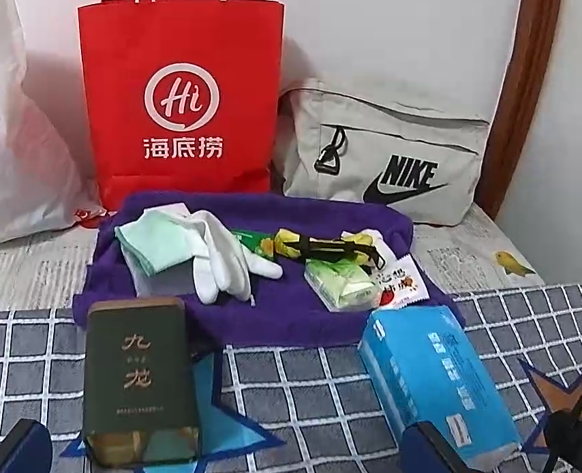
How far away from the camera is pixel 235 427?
0.304 m

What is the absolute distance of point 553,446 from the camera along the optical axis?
0.133 metres

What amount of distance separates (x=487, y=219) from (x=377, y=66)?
0.322 m

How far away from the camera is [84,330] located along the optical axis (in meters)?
0.340

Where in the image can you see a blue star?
(206, 445)

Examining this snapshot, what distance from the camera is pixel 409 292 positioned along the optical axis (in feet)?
1.397

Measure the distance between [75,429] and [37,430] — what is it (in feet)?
0.765

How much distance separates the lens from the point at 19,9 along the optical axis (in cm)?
43.3

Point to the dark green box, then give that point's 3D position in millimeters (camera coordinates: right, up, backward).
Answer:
(141,377), at (-101, -94, -259)

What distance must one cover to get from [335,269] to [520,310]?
0.255 meters

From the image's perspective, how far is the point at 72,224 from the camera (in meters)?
0.482

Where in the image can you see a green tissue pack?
(339, 285)

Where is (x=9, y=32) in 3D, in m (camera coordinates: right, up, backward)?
(-0.266, 0.222, -0.317)

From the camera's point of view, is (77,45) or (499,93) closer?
(77,45)

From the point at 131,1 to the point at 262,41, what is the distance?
0.639 ft

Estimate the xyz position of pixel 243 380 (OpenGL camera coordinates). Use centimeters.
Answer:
(-3.9, -12.3, -34.1)

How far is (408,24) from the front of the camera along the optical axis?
622 millimetres

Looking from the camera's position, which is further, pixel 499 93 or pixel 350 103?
pixel 499 93

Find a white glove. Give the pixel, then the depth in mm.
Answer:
(226, 254), 397 mm

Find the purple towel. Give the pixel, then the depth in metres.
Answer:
(274,322), 0.361 metres

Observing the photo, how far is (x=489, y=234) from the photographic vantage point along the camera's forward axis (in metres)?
0.654

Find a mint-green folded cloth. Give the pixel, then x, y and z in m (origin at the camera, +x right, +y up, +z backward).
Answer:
(158, 240), at (-0.131, -0.003, -0.403)

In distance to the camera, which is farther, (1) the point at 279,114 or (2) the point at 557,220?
(2) the point at 557,220
